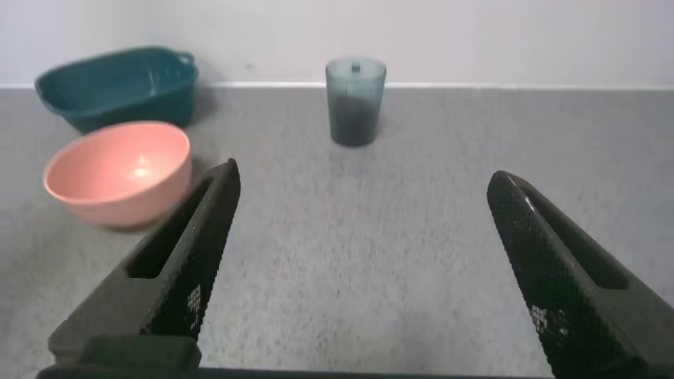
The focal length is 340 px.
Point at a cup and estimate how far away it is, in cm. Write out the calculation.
Location: (355, 101)
Edges: (355, 57), (355, 146)
Span in the image = 146 − 57 = 89 px
Physical span ≈ 13.3 cm
Distance = focal length × physical span / span in the image = 340 × 13.3 / 89 = 50.8 cm
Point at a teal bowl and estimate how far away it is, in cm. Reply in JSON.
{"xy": [118, 88], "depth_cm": 59.7}
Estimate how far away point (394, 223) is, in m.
0.403
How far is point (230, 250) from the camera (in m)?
0.373
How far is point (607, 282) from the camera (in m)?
0.079
